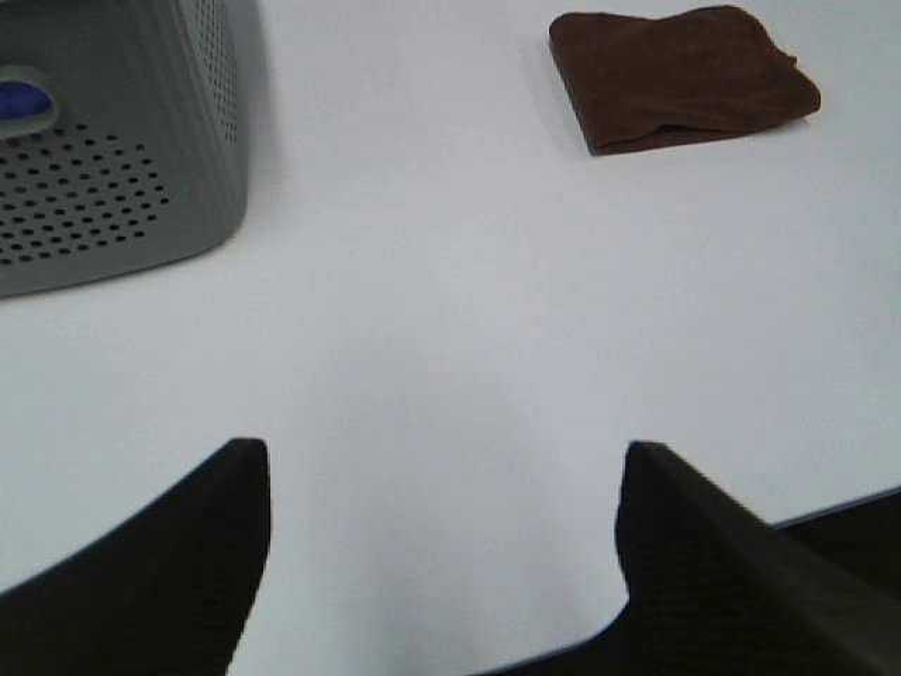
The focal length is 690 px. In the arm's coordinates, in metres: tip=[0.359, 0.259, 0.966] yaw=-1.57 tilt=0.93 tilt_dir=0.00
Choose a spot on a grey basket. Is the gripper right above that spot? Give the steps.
Grey basket: pixel (123, 179)
Spot straight below the gripper: (438, 656)
Error right in the picture ≈ -0.168 m
Error up in the picture ≈ 0.219 m
Picture right, in the arm's axes = (cos(yaw), sin(yaw)) = (cos(-1.57), sin(-1.57)) = (0.001, -1.000)
Picture up, in the arm's axes = (-sin(yaw), cos(yaw)) = (1.000, 0.001)
Move = error right × picture right + error up × picture up = -0.168 × (0.001, -1.000) + 0.219 × (1.000, 0.001) = (0.219, 0.168) m
New position = tip + move = (0.359, 0.259) + (0.219, 0.168) = (0.578, 0.427) m
Distance to move = √(0.219² + 0.168²) = 0.276 m
Lined up (within 0.02 m)? 0.276 ≥ 0.02, so no
